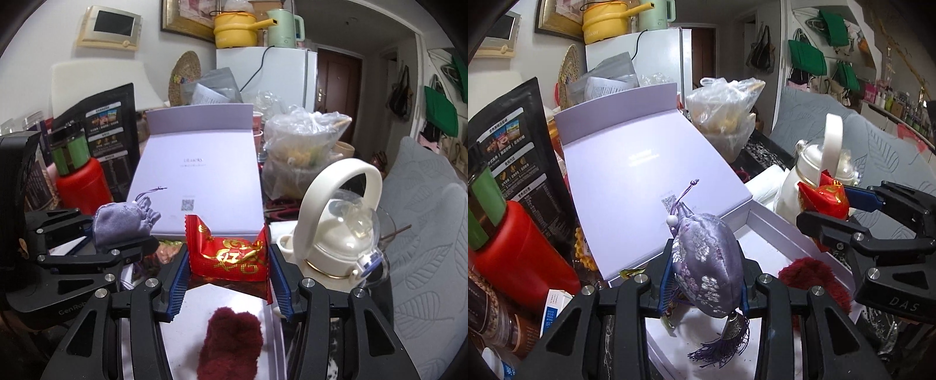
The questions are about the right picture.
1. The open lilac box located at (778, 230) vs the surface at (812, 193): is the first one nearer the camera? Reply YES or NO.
NO.
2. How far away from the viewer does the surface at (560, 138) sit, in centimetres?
The estimated depth of the surface at (560, 138) from the camera is 20.7 centimetres.
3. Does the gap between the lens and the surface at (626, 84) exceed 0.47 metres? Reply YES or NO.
NO.
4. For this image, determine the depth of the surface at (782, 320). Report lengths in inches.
The distance from the camera to the surface at (782, 320) is 2.0 inches.
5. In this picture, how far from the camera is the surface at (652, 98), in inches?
The distance between the lens and the surface at (652, 98) is 10.7 inches.
